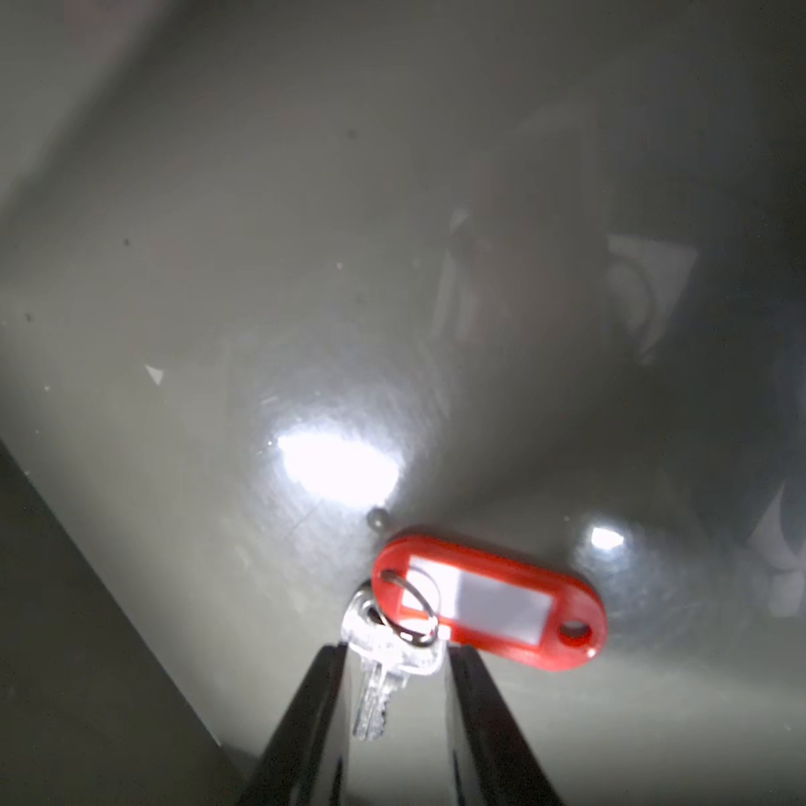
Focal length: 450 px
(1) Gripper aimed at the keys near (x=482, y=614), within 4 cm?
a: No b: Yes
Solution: b
